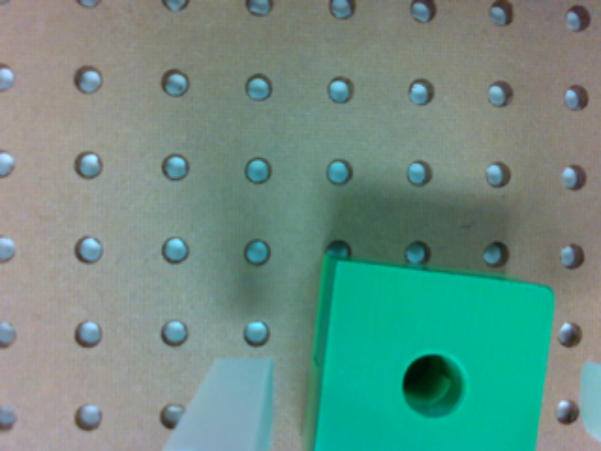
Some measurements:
Compute the depth of the point at 293,211 in camera coordinates. Report lengths in m.
~0.18 meters
What distance is the point at 260,91 from the camera at? Report lengths in m.
~0.18 meters
What's the distance from my viewpoint to the point at 79,250? Report lengths in m.
~0.17 meters
How far off is the point at 442,21 from whoever took this picture? Report lengths in m.
~0.18 meters
What distance is there between the point at 260,91 and the point at 79,250? Report lengths in m.
~0.07 meters
Tell me the distance between the camera and the point at 164,248. Report lengths in m.
~0.18 meters
The point at 183,256 — depth? Report lengths in m.
~0.18 meters
Depth of the point at 355,205 from the viewer? Report lengths in m.
~0.18 meters
